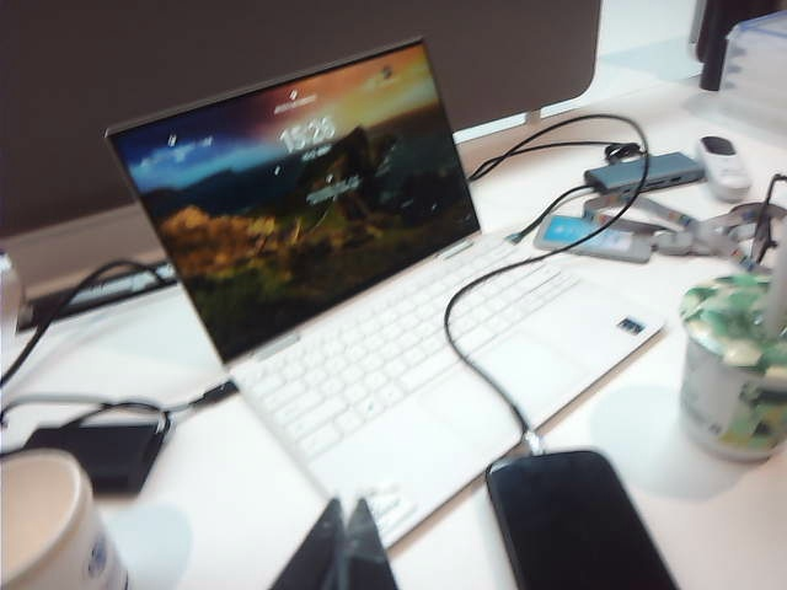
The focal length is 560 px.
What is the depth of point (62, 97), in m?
0.54
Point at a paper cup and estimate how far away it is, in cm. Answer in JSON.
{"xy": [733, 392], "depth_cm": 31.3}
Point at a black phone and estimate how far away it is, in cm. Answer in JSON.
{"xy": [572, 529], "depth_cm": 31.2}
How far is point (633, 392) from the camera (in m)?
0.40
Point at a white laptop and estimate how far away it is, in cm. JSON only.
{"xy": [308, 202], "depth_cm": 47.7}
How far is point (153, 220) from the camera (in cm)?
41.2
